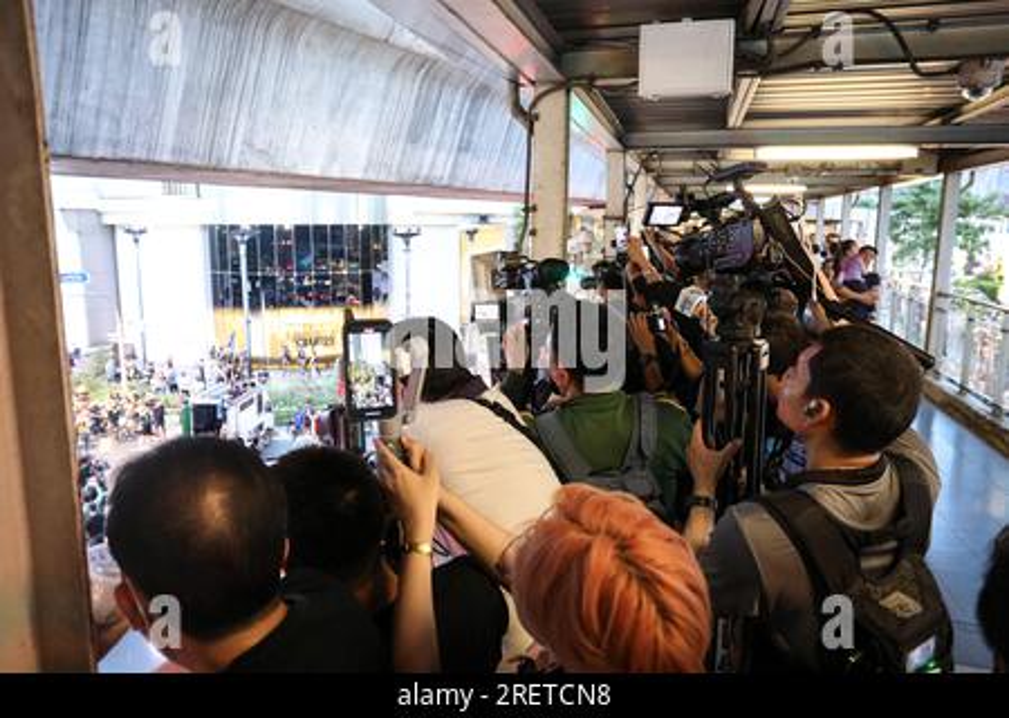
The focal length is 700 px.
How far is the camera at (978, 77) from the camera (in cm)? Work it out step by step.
Endpoints: (957, 79), (1003, 79)
Physical size ≈ 22.2 cm
Apparent size = 1003 - 957 = 46 px
Distance from the camera = focal length * physical size / apparent size = 700 * 22.2 / 46 = 337.8 cm
